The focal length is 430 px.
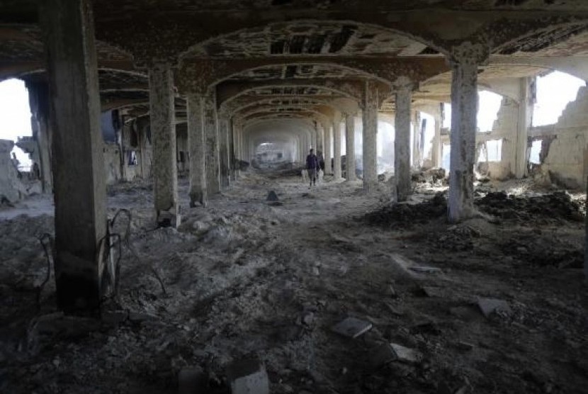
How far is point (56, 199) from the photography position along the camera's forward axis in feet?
13.2

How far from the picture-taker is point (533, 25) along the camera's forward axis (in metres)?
8.66

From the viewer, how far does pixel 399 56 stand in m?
12.3

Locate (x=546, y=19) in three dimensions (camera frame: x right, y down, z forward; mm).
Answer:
(5031, -3535, 8609)

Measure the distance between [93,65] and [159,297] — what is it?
2.60 metres

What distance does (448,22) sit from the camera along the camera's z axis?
28.9ft

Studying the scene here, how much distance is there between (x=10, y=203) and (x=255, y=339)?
1349cm

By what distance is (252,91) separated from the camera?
18.9 metres

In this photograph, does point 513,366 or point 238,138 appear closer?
point 513,366

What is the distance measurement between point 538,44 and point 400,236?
23.0 feet

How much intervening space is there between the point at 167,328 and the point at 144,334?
232mm

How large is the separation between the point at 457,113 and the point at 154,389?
26.8ft

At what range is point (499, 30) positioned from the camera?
28.7 ft

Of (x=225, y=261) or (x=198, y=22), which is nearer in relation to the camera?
(x=225, y=261)

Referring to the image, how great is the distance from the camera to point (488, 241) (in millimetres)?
7809

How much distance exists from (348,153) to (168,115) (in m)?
13.4

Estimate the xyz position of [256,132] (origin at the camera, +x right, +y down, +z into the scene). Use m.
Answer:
(-3.92, -6.71, 44.72)

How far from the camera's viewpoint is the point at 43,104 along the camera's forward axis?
55.1ft

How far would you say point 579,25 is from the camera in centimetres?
899

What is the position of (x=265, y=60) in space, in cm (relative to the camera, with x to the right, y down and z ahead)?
(-80, -382, 1212)

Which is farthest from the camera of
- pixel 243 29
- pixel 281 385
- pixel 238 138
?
pixel 238 138

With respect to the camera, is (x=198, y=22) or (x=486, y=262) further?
(x=198, y=22)

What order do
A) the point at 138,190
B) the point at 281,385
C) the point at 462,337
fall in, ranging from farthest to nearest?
the point at 138,190 → the point at 462,337 → the point at 281,385
